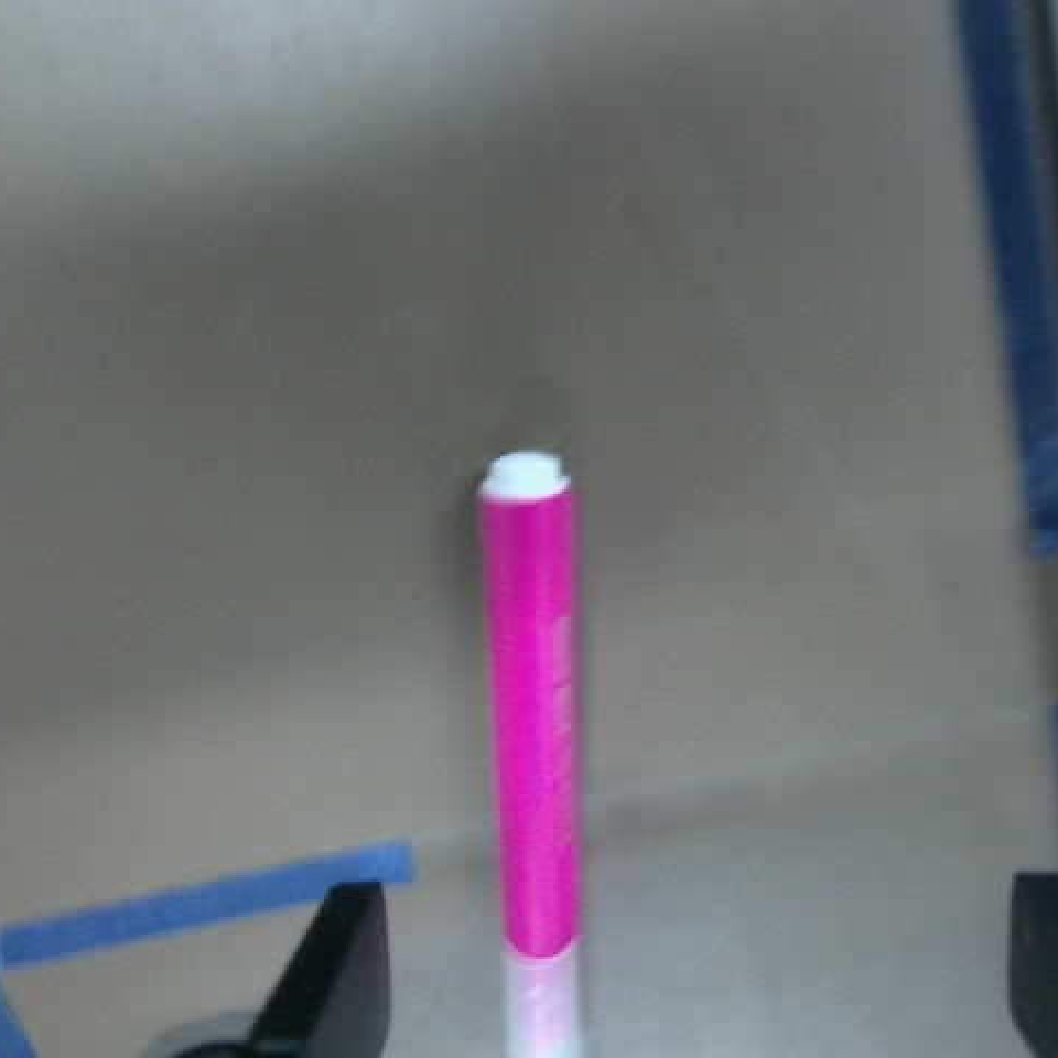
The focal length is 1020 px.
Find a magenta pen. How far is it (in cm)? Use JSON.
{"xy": [525, 494], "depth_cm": 18.5}
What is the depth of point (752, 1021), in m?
0.22
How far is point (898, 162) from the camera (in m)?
0.17
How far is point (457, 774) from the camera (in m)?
0.21
